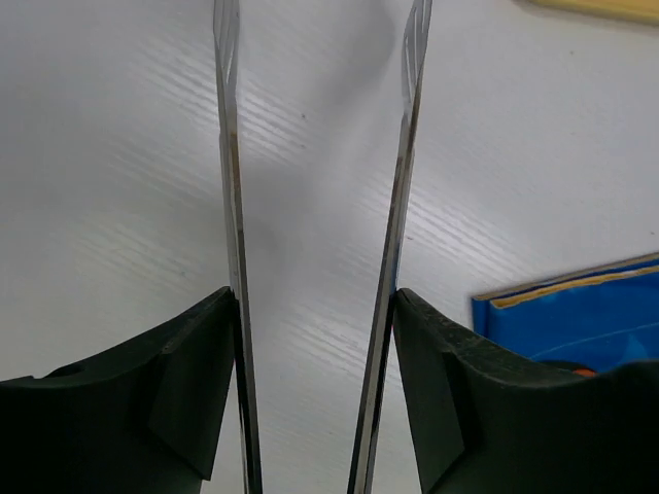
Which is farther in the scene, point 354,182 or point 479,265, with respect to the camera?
point 479,265

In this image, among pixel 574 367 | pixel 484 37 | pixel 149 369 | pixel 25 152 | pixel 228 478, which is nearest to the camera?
pixel 149 369

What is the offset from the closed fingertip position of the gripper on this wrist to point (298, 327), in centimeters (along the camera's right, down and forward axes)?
(-1.4, 2.6, 7.8)

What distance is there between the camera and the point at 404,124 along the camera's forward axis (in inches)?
8.56

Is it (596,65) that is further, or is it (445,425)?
(596,65)

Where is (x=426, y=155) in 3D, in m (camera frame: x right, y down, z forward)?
(0.052, -0.054, 0.223)

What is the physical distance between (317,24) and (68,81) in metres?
0.121

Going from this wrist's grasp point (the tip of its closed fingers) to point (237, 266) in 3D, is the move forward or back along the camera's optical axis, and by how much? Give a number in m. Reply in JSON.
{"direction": "forward", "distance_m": 0.066}

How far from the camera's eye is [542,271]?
0.819 feet

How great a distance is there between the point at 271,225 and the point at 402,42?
0.118 metres

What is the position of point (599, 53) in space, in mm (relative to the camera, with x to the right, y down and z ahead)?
(154, -115, 230)

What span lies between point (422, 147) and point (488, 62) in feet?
0.194

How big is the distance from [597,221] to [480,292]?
88 millimetres

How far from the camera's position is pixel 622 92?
237 mm

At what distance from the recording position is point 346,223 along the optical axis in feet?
0.727

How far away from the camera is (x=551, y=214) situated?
0.799 ft

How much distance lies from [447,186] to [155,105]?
0.519 ft

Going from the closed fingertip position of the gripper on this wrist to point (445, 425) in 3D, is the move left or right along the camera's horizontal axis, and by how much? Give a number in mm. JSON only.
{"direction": "right", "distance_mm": 30}

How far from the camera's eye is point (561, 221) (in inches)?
9.68

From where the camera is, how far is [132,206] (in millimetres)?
200

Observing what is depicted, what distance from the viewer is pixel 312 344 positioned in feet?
0.759

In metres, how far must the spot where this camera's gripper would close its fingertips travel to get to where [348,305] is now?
0.084

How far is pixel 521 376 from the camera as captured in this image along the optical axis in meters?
0.069

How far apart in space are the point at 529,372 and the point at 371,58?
184 millimetres

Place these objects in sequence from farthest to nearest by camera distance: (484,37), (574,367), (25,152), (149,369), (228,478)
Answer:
(574,367), (228,478), (484,37), (25,152), (149,369)

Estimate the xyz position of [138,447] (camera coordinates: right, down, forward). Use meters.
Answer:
(-0.036, 0.036, 0.074)

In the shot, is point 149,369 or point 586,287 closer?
point 149,369
